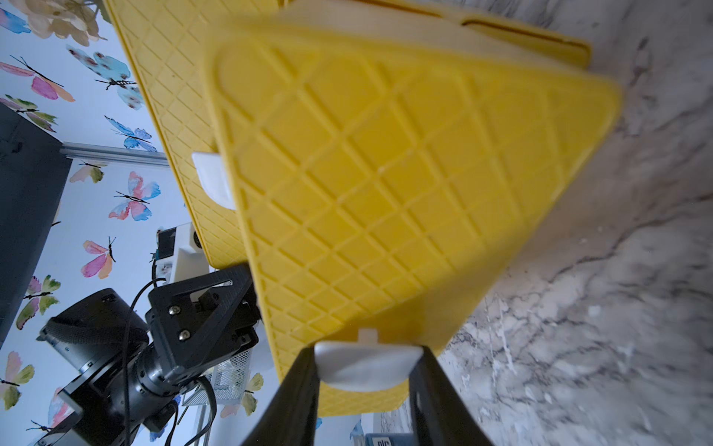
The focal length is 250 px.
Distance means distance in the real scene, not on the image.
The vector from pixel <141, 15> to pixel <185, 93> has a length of 3.0 cm.
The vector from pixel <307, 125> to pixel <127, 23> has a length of 12.7 cm.
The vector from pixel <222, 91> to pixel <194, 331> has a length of 21.1 cm.
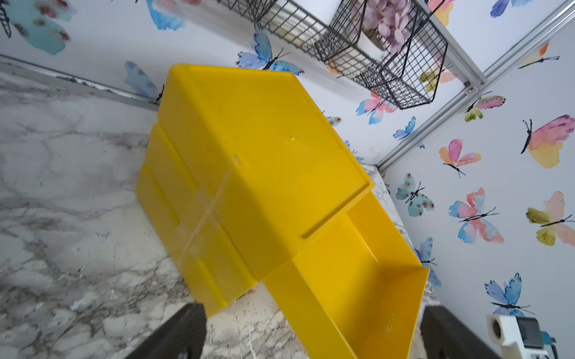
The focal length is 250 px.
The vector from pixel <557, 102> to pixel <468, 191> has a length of 29.1 cm.
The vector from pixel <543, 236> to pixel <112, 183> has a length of 90.1 cm.
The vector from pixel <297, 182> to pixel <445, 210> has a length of 69.9 cm.
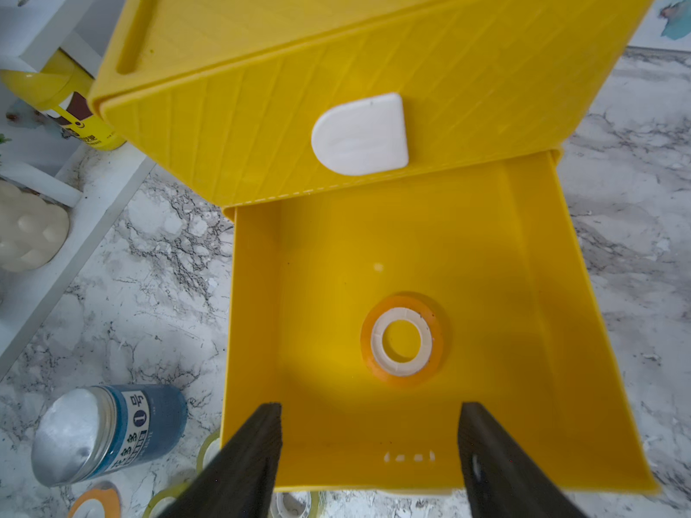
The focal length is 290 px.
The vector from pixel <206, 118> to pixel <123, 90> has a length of 2.6 cm.
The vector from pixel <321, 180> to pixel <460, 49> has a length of 7.9 cm.
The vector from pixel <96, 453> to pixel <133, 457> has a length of 3.6 cm.
